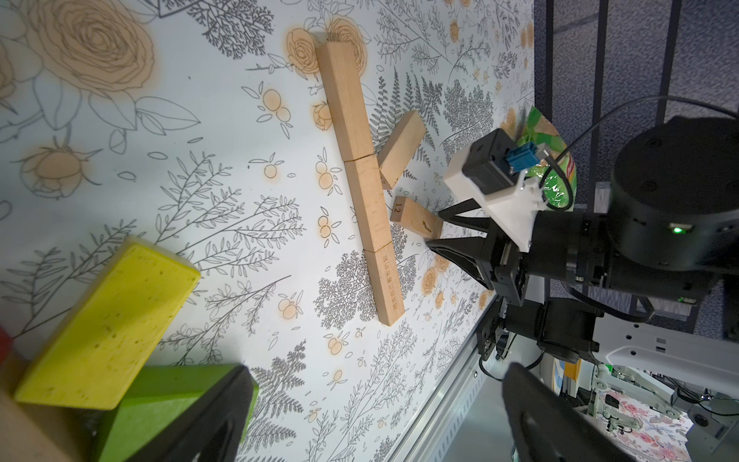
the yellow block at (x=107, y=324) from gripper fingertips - 4.2 inches.
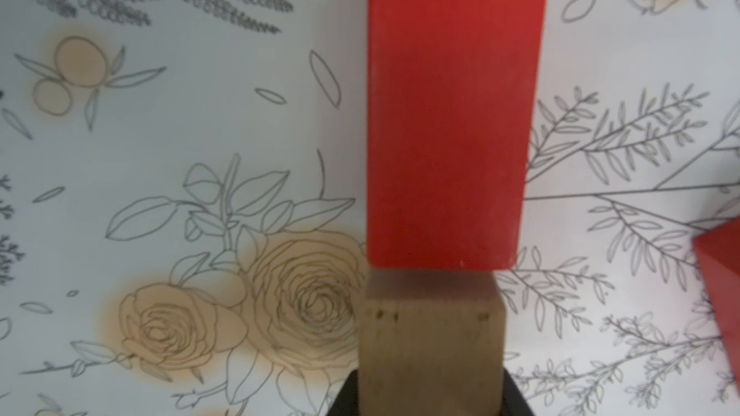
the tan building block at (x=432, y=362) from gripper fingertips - 1.1 inches.
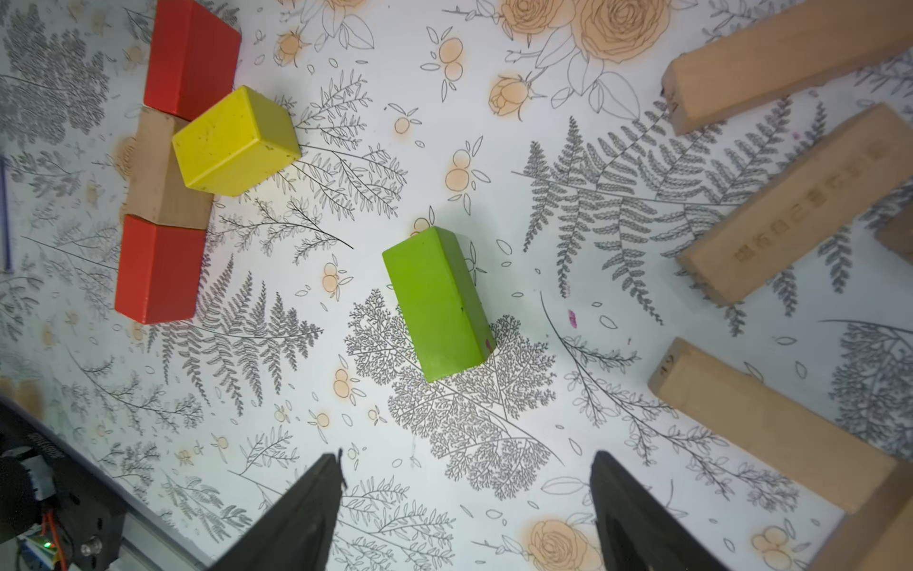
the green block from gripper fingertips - 2.6 inches.
